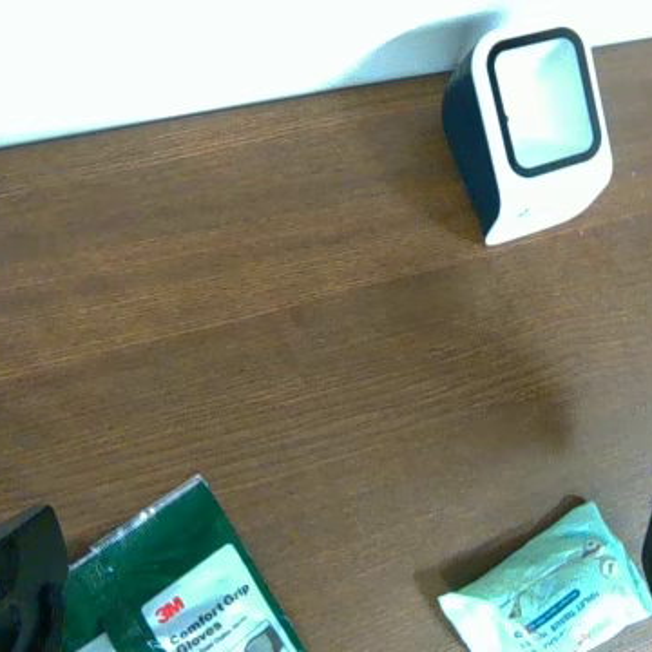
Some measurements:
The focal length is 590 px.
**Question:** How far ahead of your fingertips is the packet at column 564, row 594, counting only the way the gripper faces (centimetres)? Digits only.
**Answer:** 17.9

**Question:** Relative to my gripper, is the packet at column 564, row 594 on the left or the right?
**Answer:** right

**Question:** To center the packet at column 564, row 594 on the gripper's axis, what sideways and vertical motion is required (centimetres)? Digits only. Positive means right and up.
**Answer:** (12.6, -23.3)

